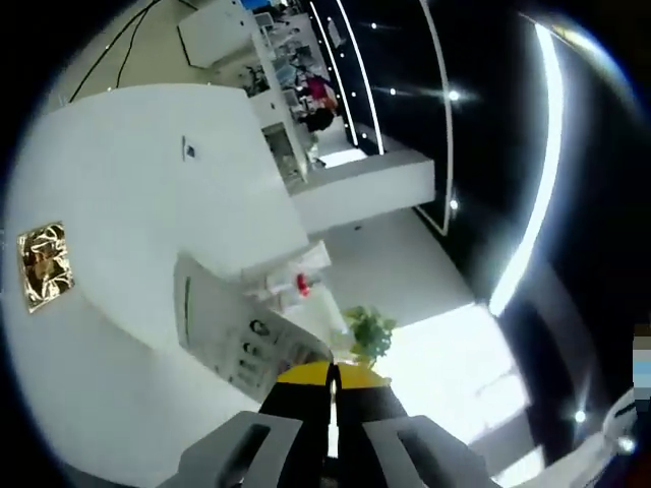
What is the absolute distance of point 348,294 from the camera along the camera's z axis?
9.898 feet

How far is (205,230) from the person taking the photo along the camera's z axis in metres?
0.318

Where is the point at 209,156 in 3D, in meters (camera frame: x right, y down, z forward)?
(-0.269, -0.233, 0.357)

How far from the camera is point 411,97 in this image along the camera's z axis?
2.742m

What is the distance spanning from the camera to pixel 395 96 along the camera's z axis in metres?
3.121

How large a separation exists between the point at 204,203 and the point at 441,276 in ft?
10.230

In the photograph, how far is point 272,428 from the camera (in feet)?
0.170

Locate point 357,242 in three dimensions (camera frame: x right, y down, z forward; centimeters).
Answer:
(36.9, -38.4, 357.3)

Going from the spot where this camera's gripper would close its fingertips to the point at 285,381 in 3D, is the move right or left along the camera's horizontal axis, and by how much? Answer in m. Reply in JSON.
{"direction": "left", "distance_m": 0.021}

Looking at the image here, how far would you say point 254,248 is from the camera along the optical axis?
0.509m

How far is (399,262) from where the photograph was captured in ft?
10.406

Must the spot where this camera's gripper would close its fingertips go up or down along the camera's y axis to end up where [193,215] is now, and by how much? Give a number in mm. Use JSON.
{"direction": "up", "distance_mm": 133}

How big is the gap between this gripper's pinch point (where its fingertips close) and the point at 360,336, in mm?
1095

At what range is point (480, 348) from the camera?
211.0 centimetres

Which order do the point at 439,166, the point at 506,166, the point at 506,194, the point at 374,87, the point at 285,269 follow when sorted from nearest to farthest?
the point at 285,269, the point at 506,166, the point at 506,194, the point at 439,166, the point at 374,87

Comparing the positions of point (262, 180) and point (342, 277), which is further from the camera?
point (342, 277)

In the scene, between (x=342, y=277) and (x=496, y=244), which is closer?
(x=496, y=244)

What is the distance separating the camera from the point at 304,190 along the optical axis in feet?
8.857

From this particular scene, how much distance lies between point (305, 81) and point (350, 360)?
513.4 cm

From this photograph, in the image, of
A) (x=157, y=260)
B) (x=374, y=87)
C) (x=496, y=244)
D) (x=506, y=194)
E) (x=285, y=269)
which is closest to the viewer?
(x=157, y=260)

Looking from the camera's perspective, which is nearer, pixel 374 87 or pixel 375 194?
pixel 375 194

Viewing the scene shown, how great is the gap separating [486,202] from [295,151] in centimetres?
253.2

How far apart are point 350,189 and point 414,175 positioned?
3.049ft

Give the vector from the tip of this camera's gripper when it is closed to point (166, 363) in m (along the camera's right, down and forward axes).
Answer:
(-0.184, 0.057, 0.040)

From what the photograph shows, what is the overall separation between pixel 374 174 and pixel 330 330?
7.222 feet

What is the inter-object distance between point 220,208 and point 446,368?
2664 mm

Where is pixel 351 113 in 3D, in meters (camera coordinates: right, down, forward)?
(0.454, -4.315, 4.980)
